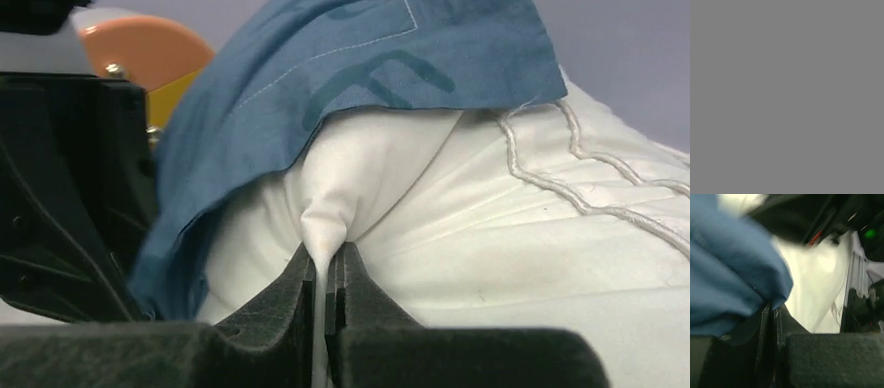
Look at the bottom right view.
Input: distance left right from fingers to the blue pillowcase at (691, 262) in cm? Roughly is fine.
Output: 5 left
Input: Estimate depth: the blue pillowcase at (691, 262). (in cm) Roughly is fine. Just the number.
Output: 12
